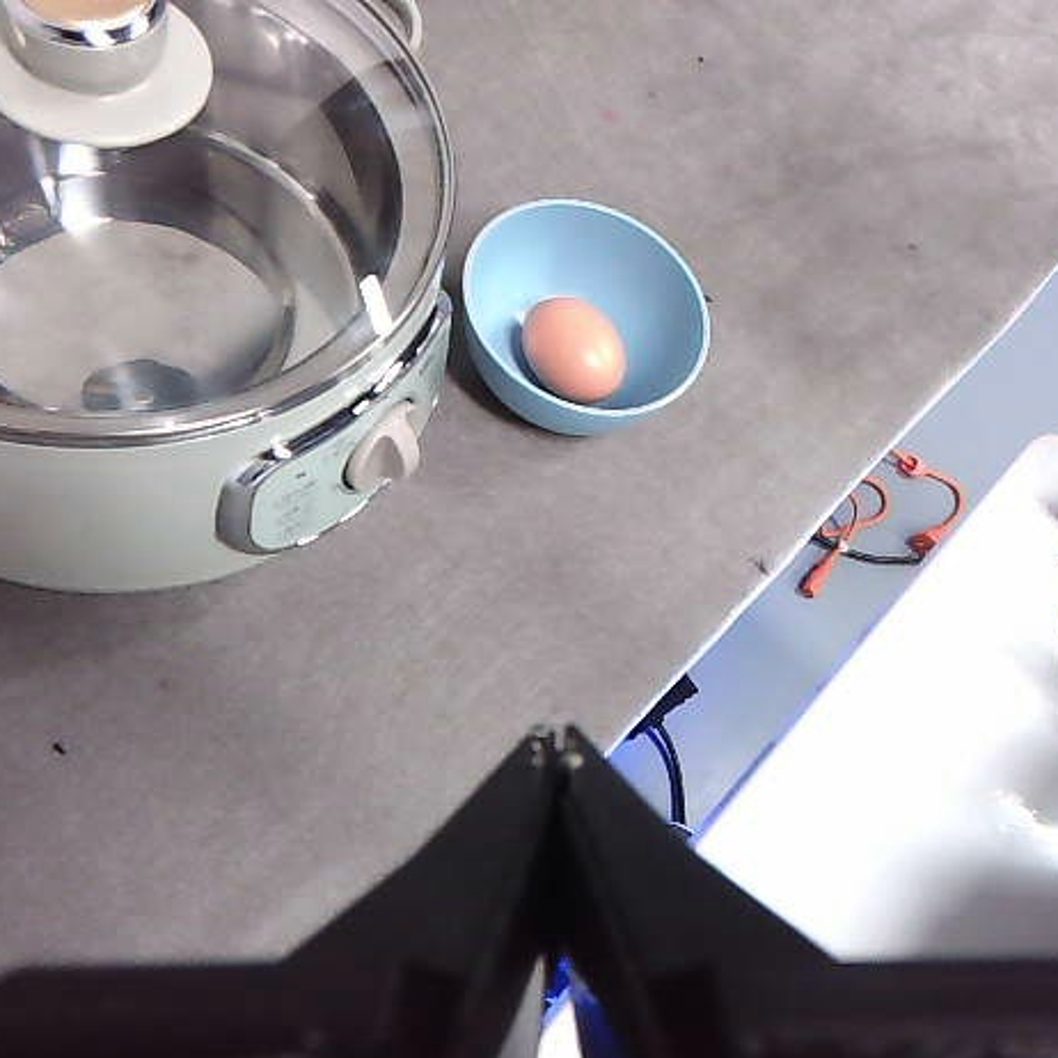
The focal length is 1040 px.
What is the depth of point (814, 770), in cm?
46.5
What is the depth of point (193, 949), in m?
0.38
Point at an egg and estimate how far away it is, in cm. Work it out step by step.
Pixel: (571, 342)
Edge pixels: (574, 298), (574, 401)
Apparent size = 401 - 298 = 103 px
Actual size ≈ 5.0 cm
Distance = focal length * actual size / apparent size = 1040 * 5.0 / 103 = 50.5 cm
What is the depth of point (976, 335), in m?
0.61
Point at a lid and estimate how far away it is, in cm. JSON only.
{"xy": [21, 285], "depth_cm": 43.3}
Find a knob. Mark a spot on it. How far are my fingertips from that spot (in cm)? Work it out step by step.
Where the fingertips would meet: at (554, 761), depth ≈ 13.3 cm
Knob: at (388, 456), depth ≈ 37.9 cm
Forward = object depth - fingertip depth = 37.9 - 13.3 = 24.6 cm
Right of the fingertips ≈ -6.1 cm
Down from the fingertips ≈ -6.1 cm
Straight-line distance = sqrt(forward^2 + right^2 + down^2) = sqrt(24.6^2 + (-6.1)^2 + (-6.1)^2) = 26.1 cm
